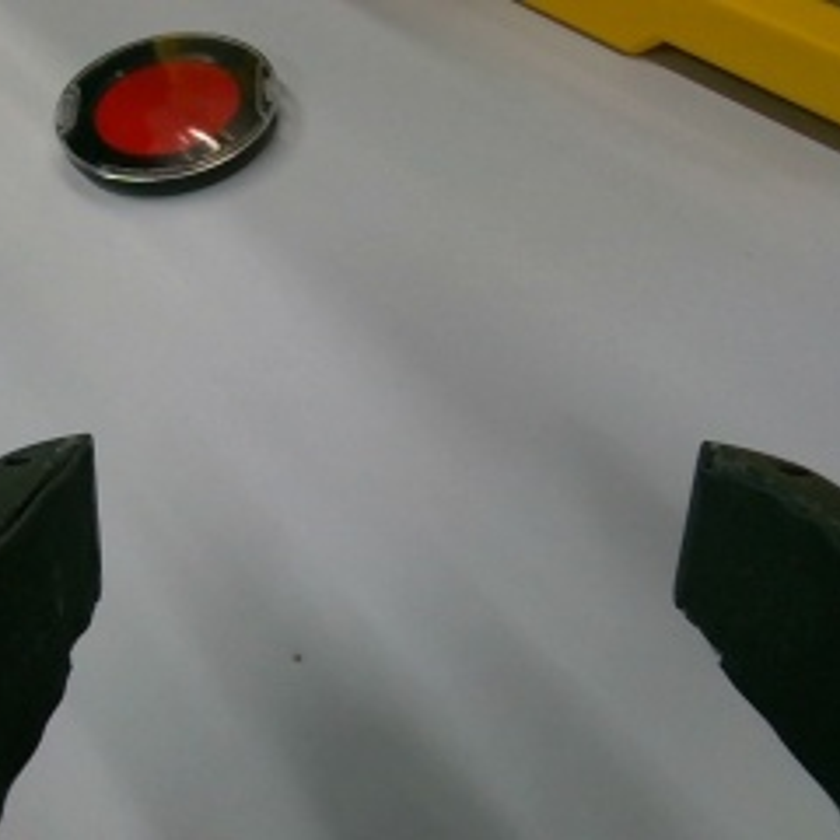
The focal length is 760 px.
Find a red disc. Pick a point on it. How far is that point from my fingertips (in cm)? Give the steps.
Where the fingertips would meet: at (373, 478), depth ≈ 11.2 cm
Red disc: at (169, 106), depth ≈ 20.7 cm
Ahead = object depth - fingertip depth = 20.7 - 11.2 = 9.5 cm
Right of the fingertips ≈ -4.8 cm
Down from the fingertips ≈ -9.5 cm
Total distance = √(ahead² + right² + down²) = √(9.5² + (-4.8)² + (-9.5)²) = 14.3 cm
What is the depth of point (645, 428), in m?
0.151
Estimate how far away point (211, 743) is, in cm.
12.8
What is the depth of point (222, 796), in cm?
12.3
